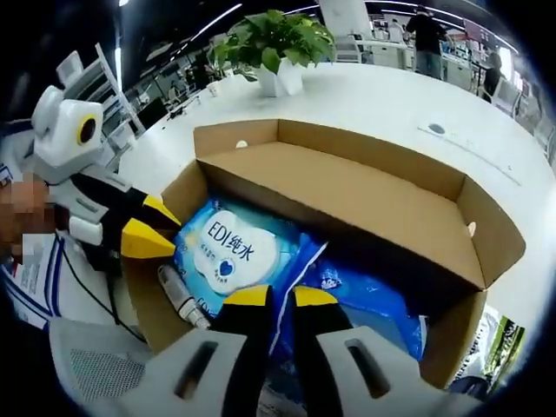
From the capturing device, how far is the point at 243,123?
0.241m

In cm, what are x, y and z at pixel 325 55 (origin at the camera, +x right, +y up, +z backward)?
(13.1, 42.2, -37.3)

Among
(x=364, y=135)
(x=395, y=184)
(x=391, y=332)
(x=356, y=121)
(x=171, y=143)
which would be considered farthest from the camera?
(x=171, y=143)

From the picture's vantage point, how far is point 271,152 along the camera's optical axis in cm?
23.1

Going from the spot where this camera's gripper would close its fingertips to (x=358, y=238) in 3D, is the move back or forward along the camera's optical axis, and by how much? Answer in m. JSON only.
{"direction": "back", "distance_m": 0.025}

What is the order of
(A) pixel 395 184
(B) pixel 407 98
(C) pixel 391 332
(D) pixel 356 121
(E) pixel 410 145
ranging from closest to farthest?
1. (C) pixel 391 332
2. (A) pixel 395 184
3. (E) pixel 410 145
4. (D) pixel 356 121
5. (B) pixel 407 98

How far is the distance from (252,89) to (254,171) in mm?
711

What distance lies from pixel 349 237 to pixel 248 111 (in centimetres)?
51.3

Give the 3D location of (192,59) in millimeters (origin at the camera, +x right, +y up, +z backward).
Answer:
(-2785, 4722, -4009)

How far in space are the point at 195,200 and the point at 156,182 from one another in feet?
0.978

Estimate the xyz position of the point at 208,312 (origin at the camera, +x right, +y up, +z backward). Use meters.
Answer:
(-0.063, -0.097, -0.137)

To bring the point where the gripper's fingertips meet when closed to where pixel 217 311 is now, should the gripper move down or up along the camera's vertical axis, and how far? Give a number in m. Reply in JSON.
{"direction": "down", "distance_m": 0.035}

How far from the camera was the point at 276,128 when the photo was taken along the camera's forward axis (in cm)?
29.0

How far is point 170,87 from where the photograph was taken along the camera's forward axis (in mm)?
4234

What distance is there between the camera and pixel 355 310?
96mm

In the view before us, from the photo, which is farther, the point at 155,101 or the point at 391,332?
the point at 155,101

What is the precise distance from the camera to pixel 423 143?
233 millimetres

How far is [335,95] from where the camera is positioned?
16.79 inches

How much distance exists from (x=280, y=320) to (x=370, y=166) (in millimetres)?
206

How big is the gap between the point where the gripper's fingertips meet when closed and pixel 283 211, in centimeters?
5.3

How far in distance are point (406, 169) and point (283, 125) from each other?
0.652 ft

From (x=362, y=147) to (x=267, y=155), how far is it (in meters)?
0.125

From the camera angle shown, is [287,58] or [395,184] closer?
[395,184]

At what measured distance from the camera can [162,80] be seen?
159.90 inches

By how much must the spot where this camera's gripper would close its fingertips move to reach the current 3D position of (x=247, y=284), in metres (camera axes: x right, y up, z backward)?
(-0.036, -0.008, -0.007)

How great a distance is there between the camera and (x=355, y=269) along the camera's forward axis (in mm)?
114

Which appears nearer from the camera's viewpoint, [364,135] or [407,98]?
[364,135]
